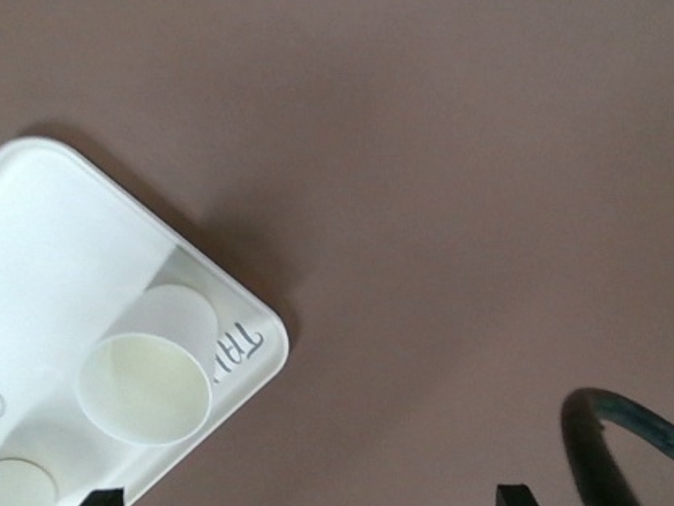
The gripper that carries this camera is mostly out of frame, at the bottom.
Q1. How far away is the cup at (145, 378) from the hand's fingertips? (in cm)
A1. 24.6 centimetres

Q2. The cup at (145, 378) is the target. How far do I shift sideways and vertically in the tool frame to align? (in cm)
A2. 11.3 centimetres left, 3.3 centimetres down

